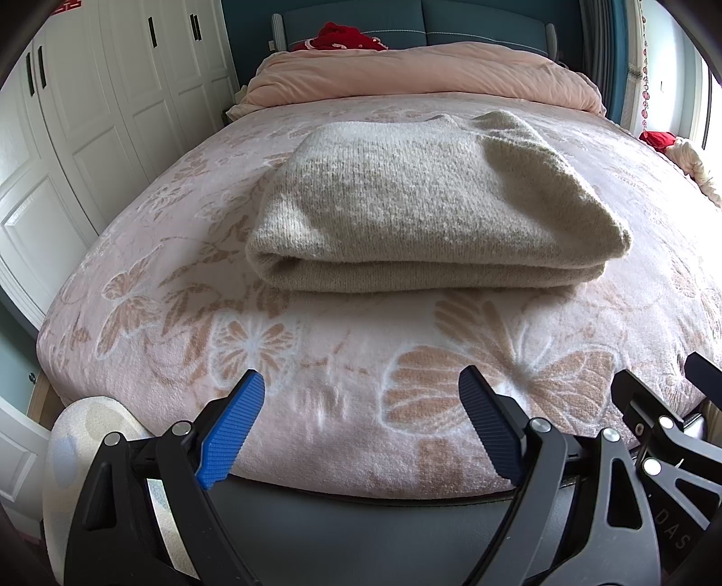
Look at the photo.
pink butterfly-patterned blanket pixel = x=325, y=360
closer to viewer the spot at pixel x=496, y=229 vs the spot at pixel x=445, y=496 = The spot at pixel x=445, y=496.
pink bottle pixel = No pink bottle in view.
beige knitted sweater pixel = x=432, y=203
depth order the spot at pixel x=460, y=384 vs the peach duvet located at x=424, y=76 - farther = The peach duvet located at x=424, y=76.
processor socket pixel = Not in view.
